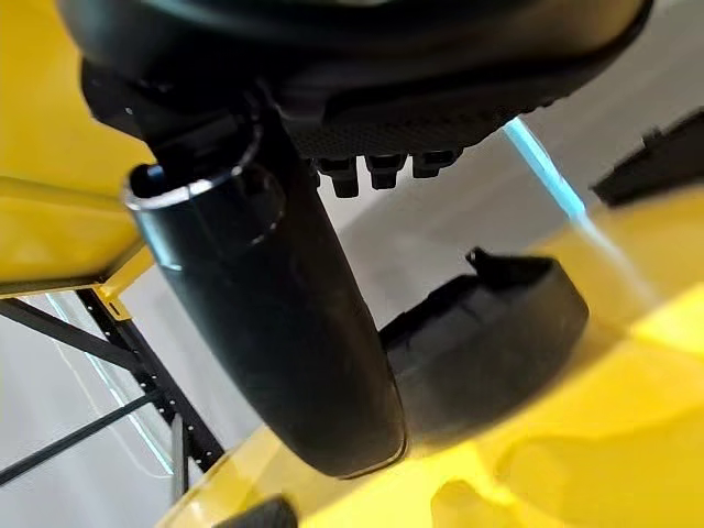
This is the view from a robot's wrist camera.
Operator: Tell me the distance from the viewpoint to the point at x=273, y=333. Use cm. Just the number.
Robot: 6.4
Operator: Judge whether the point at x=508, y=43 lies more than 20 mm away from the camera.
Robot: yes
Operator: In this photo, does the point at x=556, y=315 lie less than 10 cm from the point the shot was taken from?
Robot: no
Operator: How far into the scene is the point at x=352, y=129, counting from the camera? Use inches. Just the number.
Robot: 2.4
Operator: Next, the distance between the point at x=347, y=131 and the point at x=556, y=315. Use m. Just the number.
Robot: 0.156
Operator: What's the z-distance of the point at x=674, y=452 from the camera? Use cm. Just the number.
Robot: 12.9
